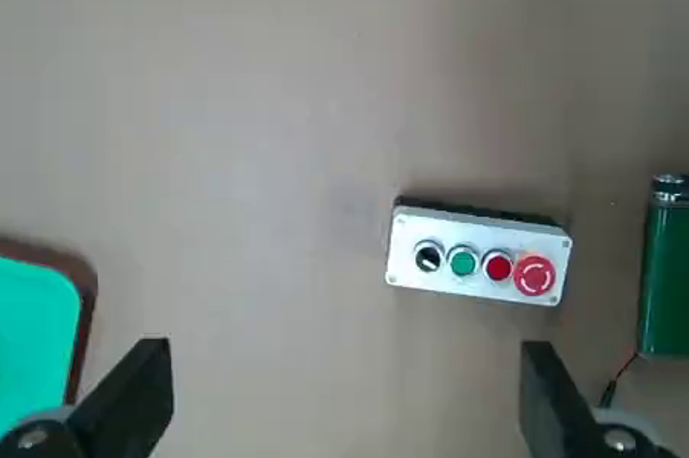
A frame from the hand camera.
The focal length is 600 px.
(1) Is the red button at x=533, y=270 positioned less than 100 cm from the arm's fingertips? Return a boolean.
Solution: true
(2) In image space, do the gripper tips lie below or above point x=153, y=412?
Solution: above
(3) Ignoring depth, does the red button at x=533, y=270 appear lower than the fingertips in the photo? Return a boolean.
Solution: false
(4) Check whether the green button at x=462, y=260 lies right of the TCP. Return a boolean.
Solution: true
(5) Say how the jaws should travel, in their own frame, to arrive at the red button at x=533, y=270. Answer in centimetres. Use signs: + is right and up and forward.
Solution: [14.3, -10.3, 38.5]
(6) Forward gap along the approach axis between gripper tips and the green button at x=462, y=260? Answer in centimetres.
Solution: 39.0
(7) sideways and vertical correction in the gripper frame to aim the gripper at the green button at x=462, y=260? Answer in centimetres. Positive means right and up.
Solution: [7.7, -9.5]
